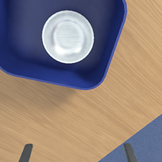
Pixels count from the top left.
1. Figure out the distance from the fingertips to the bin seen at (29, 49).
Something like 10 inches.
